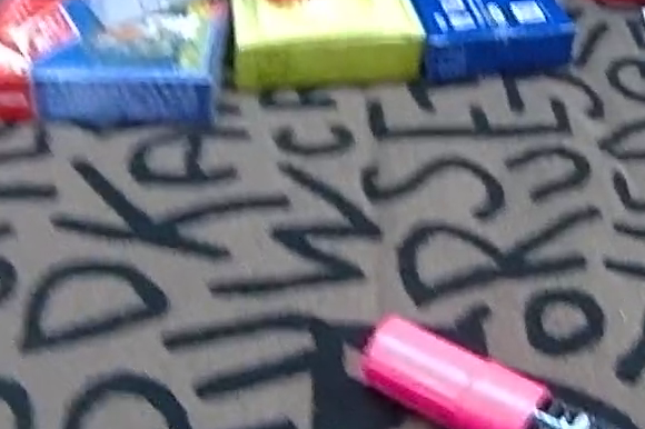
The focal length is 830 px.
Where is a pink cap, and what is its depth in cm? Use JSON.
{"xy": [472, 396], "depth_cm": 18.5}
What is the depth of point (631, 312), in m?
0.227
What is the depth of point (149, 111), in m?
0.262
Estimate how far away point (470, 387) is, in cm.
18.6
